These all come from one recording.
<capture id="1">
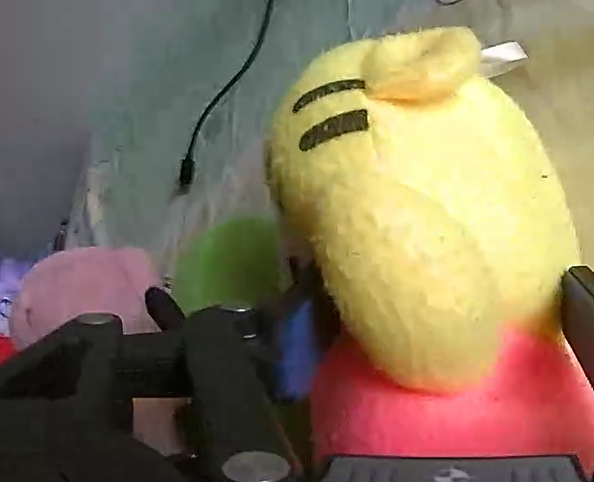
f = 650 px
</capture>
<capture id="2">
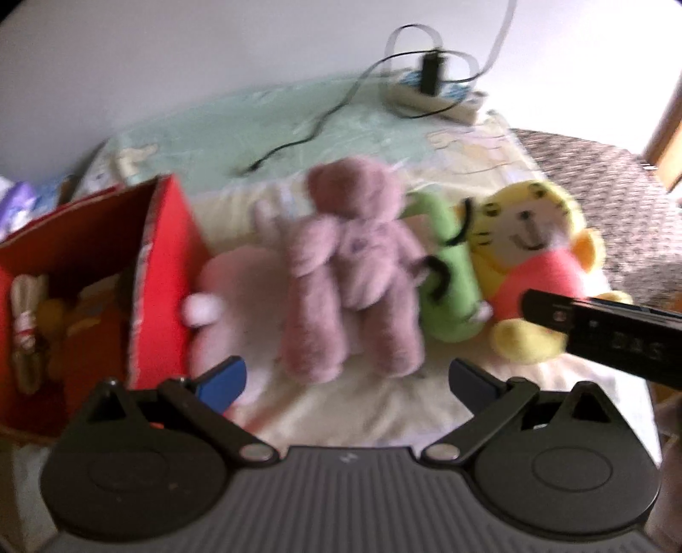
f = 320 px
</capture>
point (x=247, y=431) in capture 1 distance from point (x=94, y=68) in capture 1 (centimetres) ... 76.7
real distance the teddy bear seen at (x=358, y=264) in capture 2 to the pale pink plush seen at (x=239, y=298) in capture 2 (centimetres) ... 7.9
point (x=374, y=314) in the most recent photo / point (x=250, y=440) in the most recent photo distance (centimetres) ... 13.9
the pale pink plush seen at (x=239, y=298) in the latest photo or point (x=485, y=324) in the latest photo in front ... pale pink plush seen at (x=239, y=298) in the latest photo
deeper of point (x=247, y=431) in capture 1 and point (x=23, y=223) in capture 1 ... point (x=23, y=223) in capture 1
